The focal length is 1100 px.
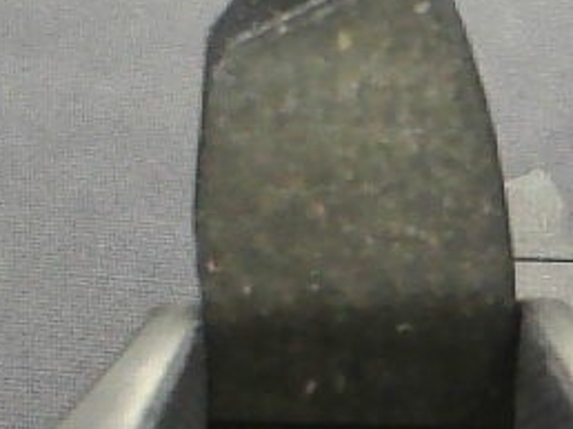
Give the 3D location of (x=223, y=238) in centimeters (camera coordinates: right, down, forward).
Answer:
(-0.7, 0.3, 12.0)

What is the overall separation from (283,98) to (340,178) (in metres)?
0.011

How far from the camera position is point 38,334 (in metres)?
0.453

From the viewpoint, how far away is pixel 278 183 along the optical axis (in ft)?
0.391

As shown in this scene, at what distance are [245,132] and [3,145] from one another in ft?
1.383

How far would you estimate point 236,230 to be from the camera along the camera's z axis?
0.392 feet

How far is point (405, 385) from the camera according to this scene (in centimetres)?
12.0

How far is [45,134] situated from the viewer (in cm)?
52.3

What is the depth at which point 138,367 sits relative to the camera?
106 mm

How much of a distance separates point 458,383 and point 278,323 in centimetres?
2.0

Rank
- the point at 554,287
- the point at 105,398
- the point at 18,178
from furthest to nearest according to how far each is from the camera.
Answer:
the point at 18,178 > the point at 554,287 > the point at 105,398

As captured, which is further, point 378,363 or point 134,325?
point 134,325

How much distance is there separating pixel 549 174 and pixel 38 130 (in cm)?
23.9

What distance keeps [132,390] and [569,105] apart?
17.36 inches

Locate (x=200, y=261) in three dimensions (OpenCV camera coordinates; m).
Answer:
(-0.009, 0.005, 0.120)

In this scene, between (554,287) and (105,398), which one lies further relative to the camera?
(554,287)

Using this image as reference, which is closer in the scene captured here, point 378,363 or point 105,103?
point 378,363

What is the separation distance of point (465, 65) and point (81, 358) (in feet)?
1.135

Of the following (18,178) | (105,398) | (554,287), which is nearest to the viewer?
(105,398)

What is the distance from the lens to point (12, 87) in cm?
54.5

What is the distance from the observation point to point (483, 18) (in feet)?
1.819

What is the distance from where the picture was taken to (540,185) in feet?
1.521

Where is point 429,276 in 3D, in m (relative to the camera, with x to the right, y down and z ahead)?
(0.015, 0.007, 0.117)
